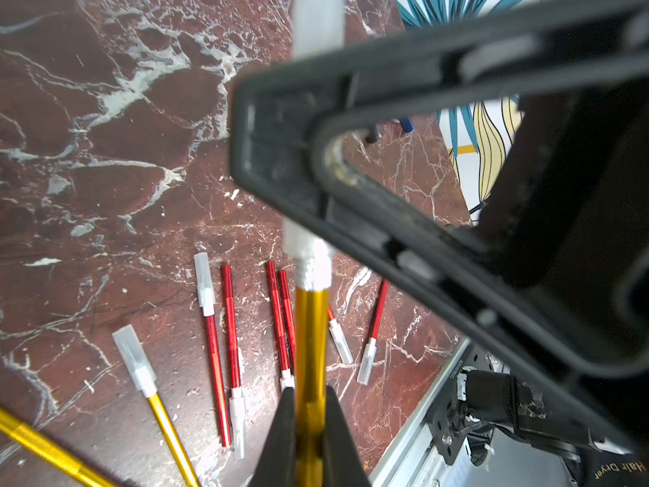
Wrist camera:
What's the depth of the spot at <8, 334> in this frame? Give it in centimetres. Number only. 14.5
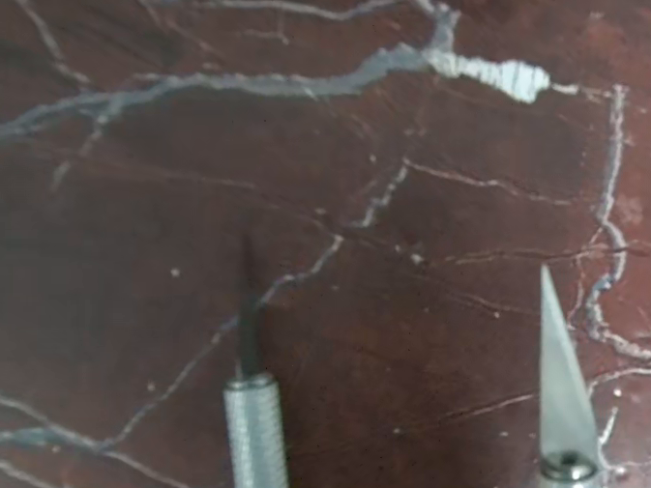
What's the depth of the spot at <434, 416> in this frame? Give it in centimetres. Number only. 11.9
